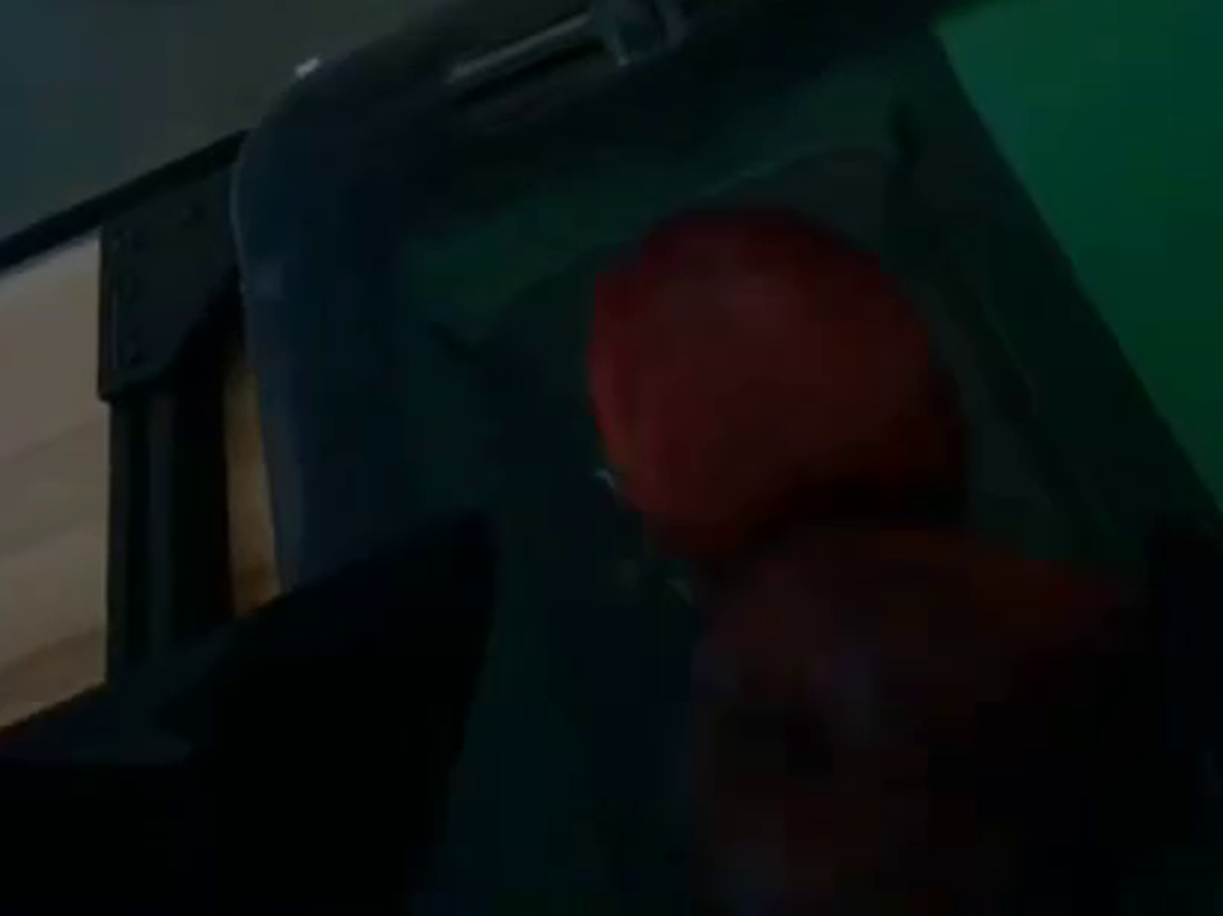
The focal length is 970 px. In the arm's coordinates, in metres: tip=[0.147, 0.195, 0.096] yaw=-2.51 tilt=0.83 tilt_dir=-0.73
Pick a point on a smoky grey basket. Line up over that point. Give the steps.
Smoky grey basket: at (590, 144)
Spot straight below the gripper: (903, 698)
Error right in the picture ≈ -0.067 m
Error up in the picture ≈ 0.132 m
Picture right, in the arm's axes = (cos(yaw), sin(yaw)) = (cos(-2.51), sin(-2.51)) = (-0.807, -0.590)
Picture up, in the arm's axes = (-sin(yaw), cos(yaw)) = (0.590, -0.807)
Move = error right × picture right + error up × picture up = -0.067 × (-0.807, -0.590) + 0.132 × (0.590, -0.807) = (0.132, -0.067) m
New position = tip + move = (0.147, 0.195) + (0.132, -0.067) = (0.279, 0.128) m
Distance to move = √(0.132² + (-0.067)²) = 0.148 m
Lined up already (within 0.02 m)? 0.148 ≥ 0.02, so no
